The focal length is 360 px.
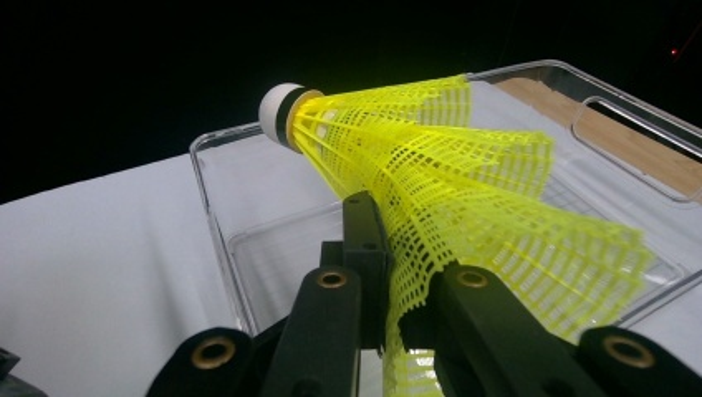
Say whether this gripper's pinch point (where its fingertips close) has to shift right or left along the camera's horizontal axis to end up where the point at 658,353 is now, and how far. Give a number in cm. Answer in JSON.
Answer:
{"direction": "right", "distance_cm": 3.8}

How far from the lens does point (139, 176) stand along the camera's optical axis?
0.267 m

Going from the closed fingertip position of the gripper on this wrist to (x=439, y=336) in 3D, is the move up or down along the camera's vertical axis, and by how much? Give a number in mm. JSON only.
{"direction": "down", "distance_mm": 22}

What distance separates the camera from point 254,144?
11.82 inches

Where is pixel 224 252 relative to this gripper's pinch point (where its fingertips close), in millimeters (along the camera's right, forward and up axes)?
(-84, 102, -26)

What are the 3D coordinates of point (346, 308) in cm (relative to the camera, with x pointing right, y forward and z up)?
(-0.1, 6.1, -1.9)

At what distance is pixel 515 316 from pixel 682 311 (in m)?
0.223

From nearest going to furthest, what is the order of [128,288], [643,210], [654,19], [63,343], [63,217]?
[63,343] → [128,288] → [63,217] → [643,210] → [654,19]

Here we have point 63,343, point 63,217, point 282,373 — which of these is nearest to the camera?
point 282,373

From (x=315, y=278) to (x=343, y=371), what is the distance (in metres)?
0.024

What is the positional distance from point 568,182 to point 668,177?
102 millimetres

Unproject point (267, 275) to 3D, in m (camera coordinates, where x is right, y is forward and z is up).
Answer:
(-0.049, 0.212, -0.045)

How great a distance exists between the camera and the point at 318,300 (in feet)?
0.208

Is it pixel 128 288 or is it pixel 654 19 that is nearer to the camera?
pixel 128 288

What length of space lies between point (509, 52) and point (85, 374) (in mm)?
1359

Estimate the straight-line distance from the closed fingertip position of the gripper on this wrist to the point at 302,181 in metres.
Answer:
0.167

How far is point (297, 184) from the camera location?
0.883 ft

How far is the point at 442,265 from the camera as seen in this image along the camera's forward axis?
75 millimetres

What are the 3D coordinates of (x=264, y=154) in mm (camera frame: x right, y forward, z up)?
(-70, 291, 35)

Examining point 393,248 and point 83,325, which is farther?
point 83,325

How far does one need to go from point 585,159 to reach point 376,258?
302 mm

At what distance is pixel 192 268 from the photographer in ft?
0.697

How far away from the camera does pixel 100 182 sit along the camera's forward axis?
26.0cm

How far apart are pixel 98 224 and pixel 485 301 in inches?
9.97

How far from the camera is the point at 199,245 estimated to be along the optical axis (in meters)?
0.225

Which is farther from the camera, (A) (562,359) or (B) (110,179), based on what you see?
(B) (110,179)

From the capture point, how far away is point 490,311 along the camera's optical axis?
6.1 centimetres
